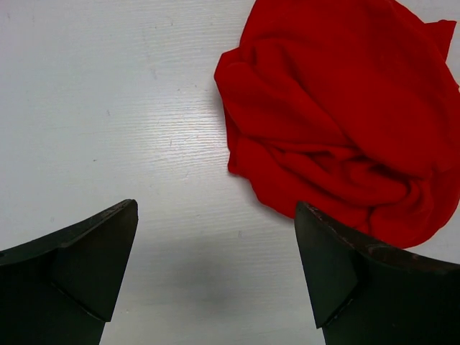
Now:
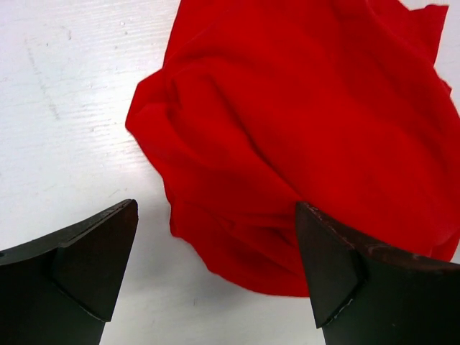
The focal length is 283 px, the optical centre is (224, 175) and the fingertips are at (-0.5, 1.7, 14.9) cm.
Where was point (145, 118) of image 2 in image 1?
[231, 70]
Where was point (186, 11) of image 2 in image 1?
[260, 8]
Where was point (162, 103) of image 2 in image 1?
[243, 62]
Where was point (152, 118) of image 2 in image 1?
[236, 70]
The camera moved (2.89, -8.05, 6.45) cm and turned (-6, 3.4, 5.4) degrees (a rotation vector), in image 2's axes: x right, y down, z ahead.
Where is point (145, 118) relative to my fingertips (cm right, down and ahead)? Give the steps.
Same point in image 1: (231, 70)
Lens distortion: small
With the camera's turn undone = (231, 70) rotated by (6, -3.4, -5.4) degrees = (202, 35)
Shift in y = 35 - 118 = -83 px
Pixels from centre = 35 - 175 = -140 px
Depth = (focal length · move down - pixels from centre · move ahead) / shift = (283 · (-8.05) - (-140) · 6.45) / (-83) = (-2278.15 - (-903)) / (-83) = -1375.15 / (-83) = 16.6 cm
Right of the camera = (x - centre x) · depth / focal length = (145 - 224) · 16.6 / 283 = -4.6 cm
Down from the camera = (y - centre y) · depth / focal length = (118 - 175) · 16.6 / 283 = -3.3 cm
From the fingertips = (right, down, depth) - fingertips = (-4.6, -3.3, 16.6) - (-0.5, 1.7, 14.9) = (-4.1, -5.0, 1.7) cm
Between the fingers? no
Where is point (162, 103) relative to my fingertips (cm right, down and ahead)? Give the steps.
Same point in image 1: (243, 62)
Lens distortion: small
With the camera's turn undone = (243, 62) rotated by (6, -3.4, -5.4) degrees = (214, 26)
Shift in y = 26 - 103 = -77 px
Pixels from centre = 26 - 175 = -149 px
Depth = (focal length · move down - pixels from centre · move ahead) / shift = (283 · (-8.05) - (-149) · 6.45) / (-77) = (-2278.15 - (-961.05)) / (-77) = -1317.1 / (-77) = 17.1 cm
Right of the camera = (x - centre x) · depth / focal length = (162 - 224) · 17.1 / 283 = -3.7 cm
Down from the camera = (y - centre y) · depth / focal length = (103 - 175) · 17.1 / 283 = -4.4 cm
From the fingertips = (right, down, depth) - fingertips = (-3.7, -4.4, 17.1) - (-0.5, 1.7, 14.9) = (-3.2, -6.1, 2.2) cm
Between the fingers? no
